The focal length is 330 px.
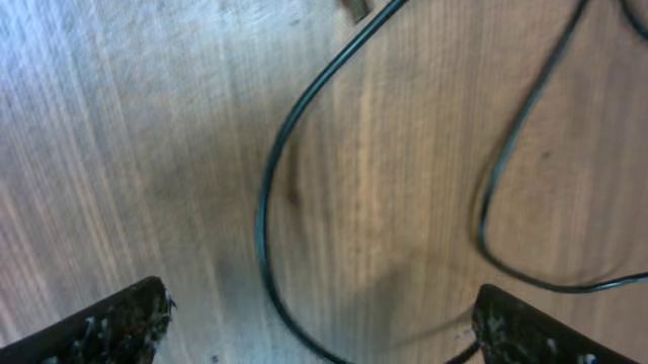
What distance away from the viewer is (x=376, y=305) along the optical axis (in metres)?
0.15

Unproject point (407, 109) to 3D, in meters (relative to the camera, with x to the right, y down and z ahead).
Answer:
(0.031, -0.028, 0.124)

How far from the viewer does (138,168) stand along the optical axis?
0.360ft

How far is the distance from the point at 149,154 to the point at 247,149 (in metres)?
0.03

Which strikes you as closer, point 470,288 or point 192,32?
point 192,32

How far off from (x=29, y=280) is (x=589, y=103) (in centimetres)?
22.9

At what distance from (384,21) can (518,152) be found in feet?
0.26

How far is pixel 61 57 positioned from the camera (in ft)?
0.32

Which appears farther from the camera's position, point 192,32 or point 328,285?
point 328,285

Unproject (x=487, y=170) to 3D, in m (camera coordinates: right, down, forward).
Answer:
(0.069, -0.005, 0.139)

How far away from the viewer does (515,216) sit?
149 millimetres

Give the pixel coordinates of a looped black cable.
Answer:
[263,202]

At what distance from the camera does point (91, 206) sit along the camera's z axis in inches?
4.32

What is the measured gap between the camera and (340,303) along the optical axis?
141 mm

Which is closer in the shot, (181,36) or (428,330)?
(181,36)

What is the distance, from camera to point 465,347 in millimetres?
165

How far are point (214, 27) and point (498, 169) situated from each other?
123 mm

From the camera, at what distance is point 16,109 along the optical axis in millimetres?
98
